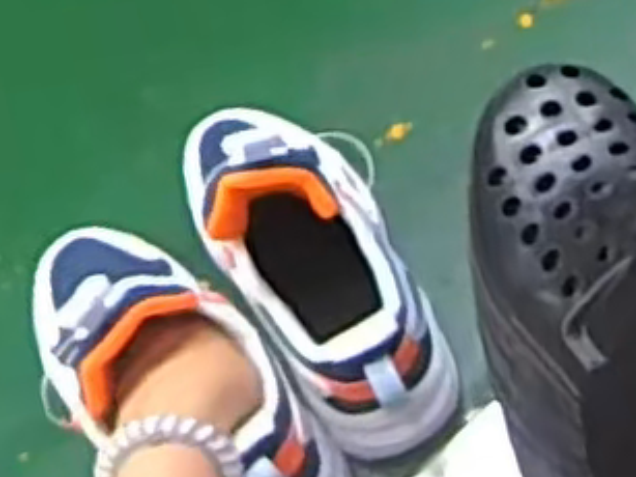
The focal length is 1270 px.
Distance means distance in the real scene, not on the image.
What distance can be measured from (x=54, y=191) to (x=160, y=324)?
0.680 ft

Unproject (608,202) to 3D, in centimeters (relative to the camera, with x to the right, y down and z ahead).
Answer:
(9.4, -1.2, 40.2)

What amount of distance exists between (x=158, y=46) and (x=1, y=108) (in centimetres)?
10.4

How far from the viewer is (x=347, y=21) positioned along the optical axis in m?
0.81

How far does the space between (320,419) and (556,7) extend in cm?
30.3

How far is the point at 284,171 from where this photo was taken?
23.37 inches

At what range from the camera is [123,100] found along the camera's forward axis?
80.8cm

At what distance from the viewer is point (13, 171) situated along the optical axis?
2.637ft

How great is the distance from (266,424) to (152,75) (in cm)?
31.9

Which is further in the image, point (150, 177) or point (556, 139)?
point (150, 177)

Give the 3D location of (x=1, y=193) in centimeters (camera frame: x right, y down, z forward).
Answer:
(-18.6, -2.6, 79.8)

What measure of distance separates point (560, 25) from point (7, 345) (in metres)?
0.37

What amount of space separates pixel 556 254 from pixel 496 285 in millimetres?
31

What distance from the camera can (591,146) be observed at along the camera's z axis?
1.385 ft

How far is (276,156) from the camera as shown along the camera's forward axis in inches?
22.96

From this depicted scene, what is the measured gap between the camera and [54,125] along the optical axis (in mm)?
813

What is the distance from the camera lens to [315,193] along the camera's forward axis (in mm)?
601

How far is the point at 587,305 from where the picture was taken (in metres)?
0.39

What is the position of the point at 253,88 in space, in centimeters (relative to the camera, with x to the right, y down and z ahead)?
(-3.7, -9.1, 79.0)
